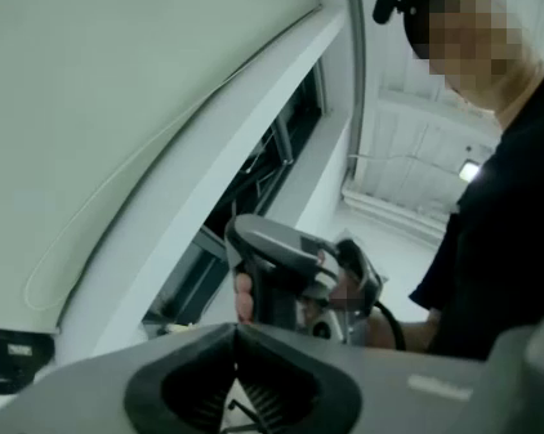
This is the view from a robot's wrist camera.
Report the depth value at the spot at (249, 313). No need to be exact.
16 centimeters
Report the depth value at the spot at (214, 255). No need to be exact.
107 centimeters
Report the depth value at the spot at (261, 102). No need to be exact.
48 centimeters
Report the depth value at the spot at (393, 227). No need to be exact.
245 centimeters
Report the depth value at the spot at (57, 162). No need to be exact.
21 centimeters
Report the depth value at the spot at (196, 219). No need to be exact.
43 centimeters
